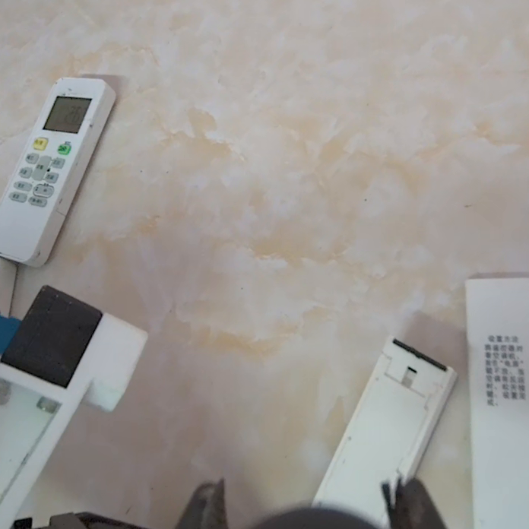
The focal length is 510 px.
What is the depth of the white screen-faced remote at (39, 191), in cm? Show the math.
Real span ≈ 13.1 cm
Endpoints: (10, 259), (89, 78)
Apparent span = √((89 − 10)² + (259 − 78)²) = 197 px
Distance from the camera = focal length × real span ÷ apparent span = 510 × 13.1 ÷ 197 = 33.9 cm
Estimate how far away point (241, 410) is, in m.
0.256
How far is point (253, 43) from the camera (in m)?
0.344
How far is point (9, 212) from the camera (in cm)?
35.1
